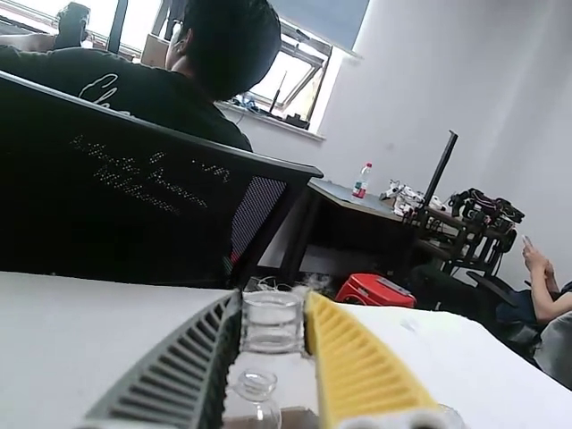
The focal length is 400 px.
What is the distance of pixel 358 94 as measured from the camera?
233.8 centimetres

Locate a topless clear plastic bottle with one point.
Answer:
(271, 328)

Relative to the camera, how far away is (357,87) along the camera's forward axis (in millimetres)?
2323

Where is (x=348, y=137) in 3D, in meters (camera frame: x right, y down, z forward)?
(0.359, -0.465, 2.400)

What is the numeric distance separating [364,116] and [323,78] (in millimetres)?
334

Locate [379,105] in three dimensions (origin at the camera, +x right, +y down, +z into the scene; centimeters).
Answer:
(54.3, -65.5, 239.9)

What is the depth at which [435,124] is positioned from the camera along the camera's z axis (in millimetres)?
2563

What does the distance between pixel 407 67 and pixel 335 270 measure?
4.157 feet

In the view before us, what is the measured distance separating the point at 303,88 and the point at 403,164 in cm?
81.6

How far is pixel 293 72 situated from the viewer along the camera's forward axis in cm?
223.2

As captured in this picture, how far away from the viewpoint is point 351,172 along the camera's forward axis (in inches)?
97.58

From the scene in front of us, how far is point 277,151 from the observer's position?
7.508 feet

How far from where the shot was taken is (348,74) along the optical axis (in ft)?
7.510

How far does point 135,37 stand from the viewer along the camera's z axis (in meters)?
2.025

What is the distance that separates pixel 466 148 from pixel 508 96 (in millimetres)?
440
